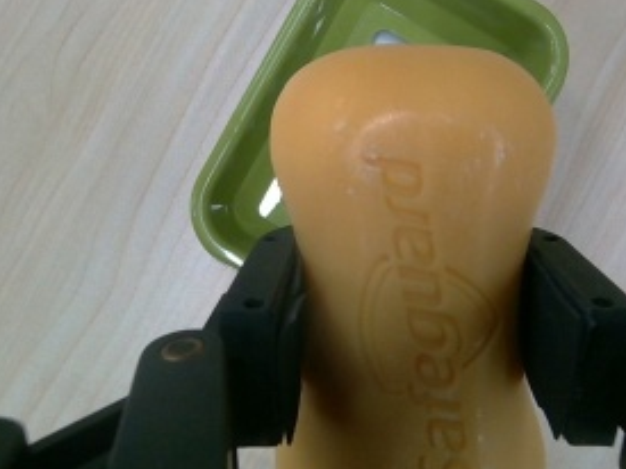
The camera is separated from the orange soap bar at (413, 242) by 8 centimetres.
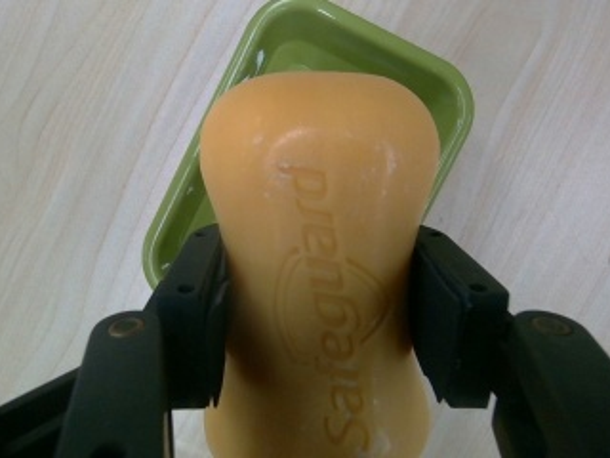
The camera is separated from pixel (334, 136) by 8 centimetres.
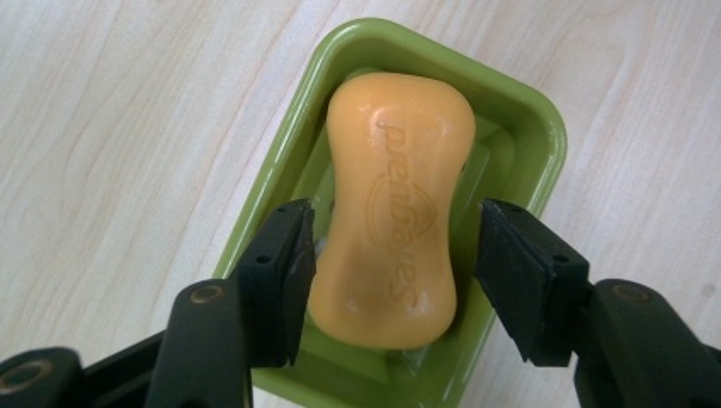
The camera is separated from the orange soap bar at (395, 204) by 10 centimetres.
